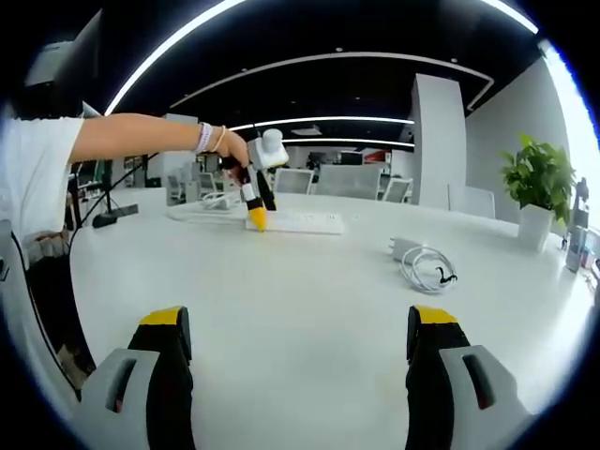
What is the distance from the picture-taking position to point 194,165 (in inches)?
144.96

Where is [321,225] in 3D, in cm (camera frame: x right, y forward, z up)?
(4.5, 40.2, -0.3)

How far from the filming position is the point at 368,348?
118 mm

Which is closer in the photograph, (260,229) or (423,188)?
(260,229)

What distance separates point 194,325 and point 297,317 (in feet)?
0.288

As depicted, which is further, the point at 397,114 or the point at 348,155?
the point at 348,155

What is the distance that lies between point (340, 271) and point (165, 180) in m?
4.783

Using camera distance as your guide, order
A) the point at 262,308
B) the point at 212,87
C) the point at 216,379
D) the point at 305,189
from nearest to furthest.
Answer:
1. the point at 216,379
2. the point at 262,308
3. the point at 305,189
4. the point at 212,87

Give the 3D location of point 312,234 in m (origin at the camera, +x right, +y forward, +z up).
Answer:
(0.027, 0.390, -0.021)

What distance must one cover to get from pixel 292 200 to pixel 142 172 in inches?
217.62

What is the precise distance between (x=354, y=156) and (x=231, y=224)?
4884 millimetres

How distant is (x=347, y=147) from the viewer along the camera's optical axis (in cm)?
477.3

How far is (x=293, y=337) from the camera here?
0.430 ft

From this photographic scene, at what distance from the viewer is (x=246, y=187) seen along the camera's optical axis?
0.372 metres

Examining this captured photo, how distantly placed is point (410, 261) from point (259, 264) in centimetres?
21.1

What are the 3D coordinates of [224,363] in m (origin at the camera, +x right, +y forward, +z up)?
(-0.049, 0.100, -0.092)

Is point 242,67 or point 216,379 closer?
point 216,379

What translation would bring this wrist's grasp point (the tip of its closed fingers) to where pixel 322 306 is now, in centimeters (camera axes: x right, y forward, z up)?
(1.0, 4.5, -2.1)

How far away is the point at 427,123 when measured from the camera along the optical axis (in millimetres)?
2107

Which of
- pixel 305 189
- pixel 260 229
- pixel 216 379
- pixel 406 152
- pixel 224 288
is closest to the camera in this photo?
pixel 216 379

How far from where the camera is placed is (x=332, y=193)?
1.327 meters

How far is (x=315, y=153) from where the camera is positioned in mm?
5093

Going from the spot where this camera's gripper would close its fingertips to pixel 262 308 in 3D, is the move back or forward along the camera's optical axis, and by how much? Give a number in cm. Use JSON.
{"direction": "forward", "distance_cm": 3.7}

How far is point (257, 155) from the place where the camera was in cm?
37.0

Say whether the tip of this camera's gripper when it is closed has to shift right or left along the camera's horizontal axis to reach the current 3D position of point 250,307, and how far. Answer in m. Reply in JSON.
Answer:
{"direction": "left", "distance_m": 0.055}

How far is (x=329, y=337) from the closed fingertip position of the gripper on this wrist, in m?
0.034

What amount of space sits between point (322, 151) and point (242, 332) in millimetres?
5331
